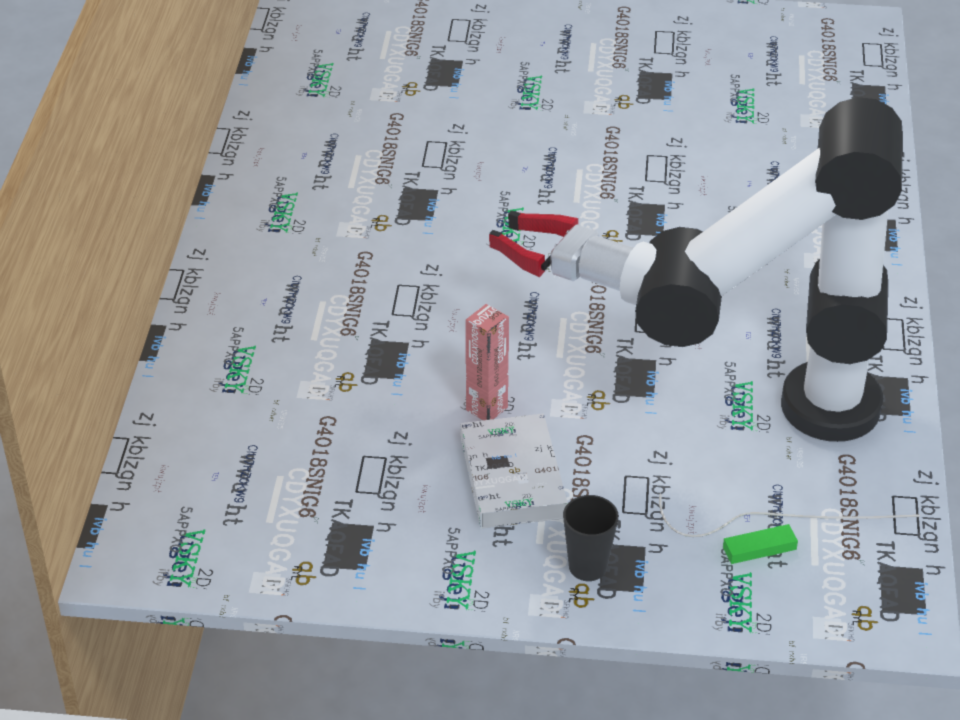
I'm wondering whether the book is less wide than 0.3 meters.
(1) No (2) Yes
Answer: (2) Yes
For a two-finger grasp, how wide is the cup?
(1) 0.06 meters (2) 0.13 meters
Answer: (1) 0.06 meters
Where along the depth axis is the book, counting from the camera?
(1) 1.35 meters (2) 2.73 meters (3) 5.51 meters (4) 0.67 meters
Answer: (2) 2.73 meters
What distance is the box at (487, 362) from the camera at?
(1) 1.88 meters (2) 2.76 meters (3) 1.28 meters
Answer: (2) 2.76 meters
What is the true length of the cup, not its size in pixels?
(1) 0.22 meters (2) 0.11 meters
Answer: (2) 0.11 meters
